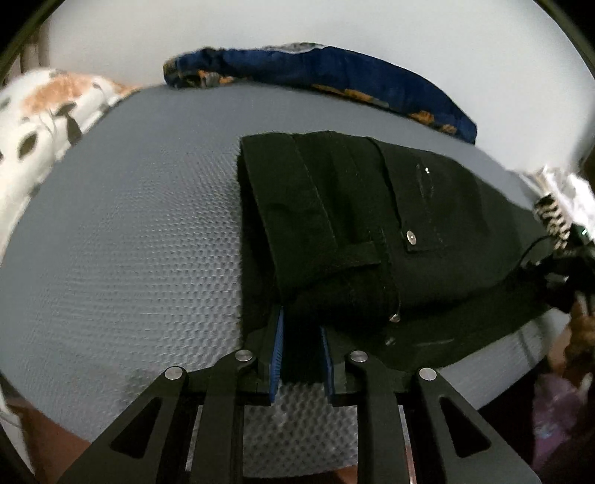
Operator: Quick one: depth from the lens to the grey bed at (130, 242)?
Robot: About 14.5 centimeters
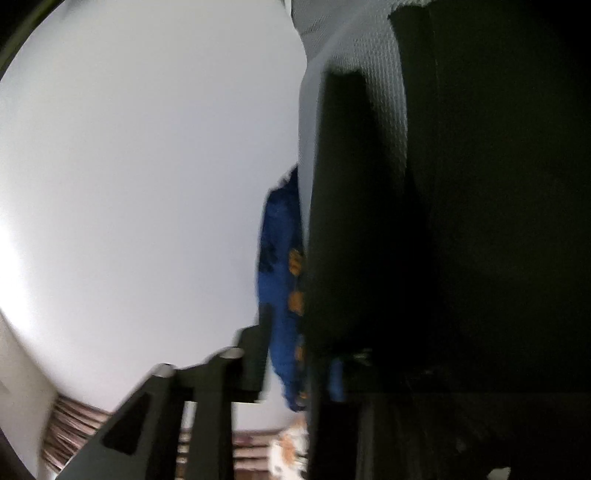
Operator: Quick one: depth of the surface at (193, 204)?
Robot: About 49.3 centimeters
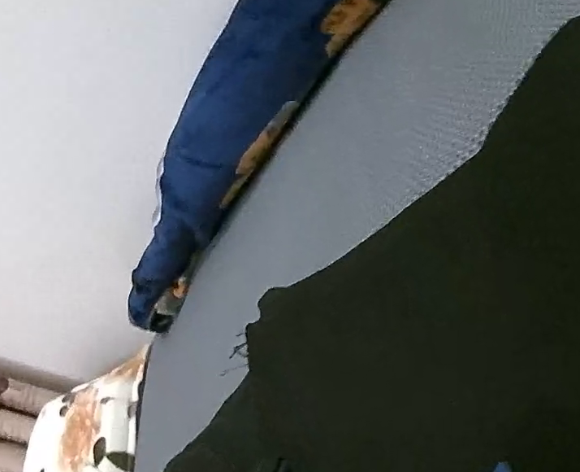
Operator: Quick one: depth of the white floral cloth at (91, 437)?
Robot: About 81.8 centimeters
